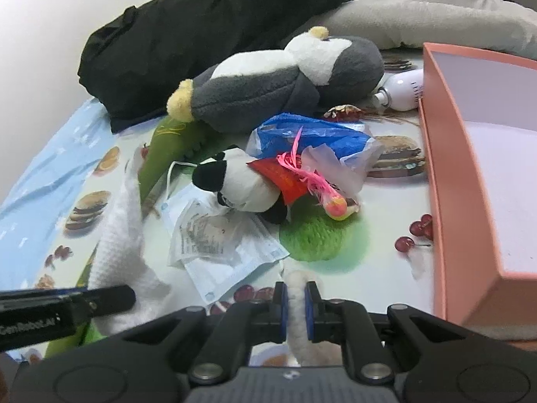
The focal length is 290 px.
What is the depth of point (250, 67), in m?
0.345
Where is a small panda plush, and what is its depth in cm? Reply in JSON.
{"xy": [239, 186], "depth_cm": 25.0}
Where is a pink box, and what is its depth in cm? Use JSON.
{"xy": [511, 127], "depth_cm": 33.4}
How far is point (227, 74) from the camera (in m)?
0.342
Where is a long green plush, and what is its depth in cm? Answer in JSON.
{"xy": [175, 141], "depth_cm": 37.5}
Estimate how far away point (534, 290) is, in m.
0.096
